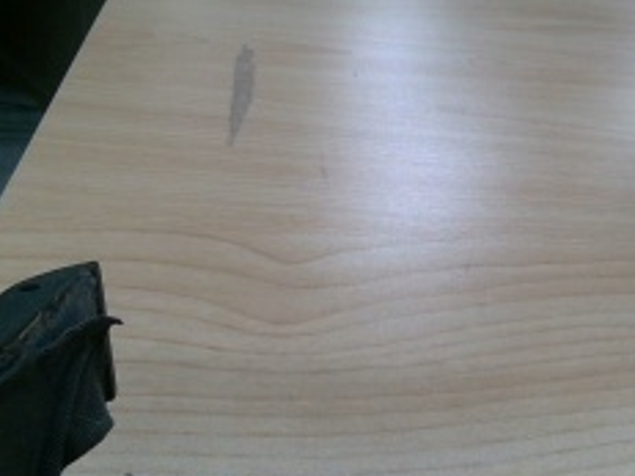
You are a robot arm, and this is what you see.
which is nearer, the spot at pixel (17,215) or the spot at pixel (125,416)
the spot at pixel (125,416)

Please determine whether the spot at pixel (204,370) is closer to the camera than the spot at pixel (257,268). Reply YES or NO.
YES

I want to know how far the spot at pixel (108,282) is from the camera.
0.173 meters

Give me the range from the camera to the spot at pixel (268,141).
0.238 meters

Distance of the spot at pixel (237,301) from camera < 0.4 meters? Reply YES or NO.
YES

